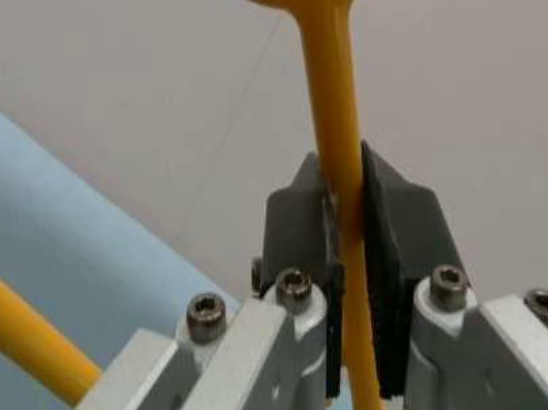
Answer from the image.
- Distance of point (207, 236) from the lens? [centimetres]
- ~66.7 centimetres.
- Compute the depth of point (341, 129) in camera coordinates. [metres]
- ~0.113 metres.
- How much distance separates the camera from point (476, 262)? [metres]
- ~0.625 metres.
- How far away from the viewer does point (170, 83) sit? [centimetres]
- ~66.4 centimetres.
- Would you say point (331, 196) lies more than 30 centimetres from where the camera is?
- No.
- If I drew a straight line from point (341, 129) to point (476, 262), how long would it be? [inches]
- ~23.1 inches.
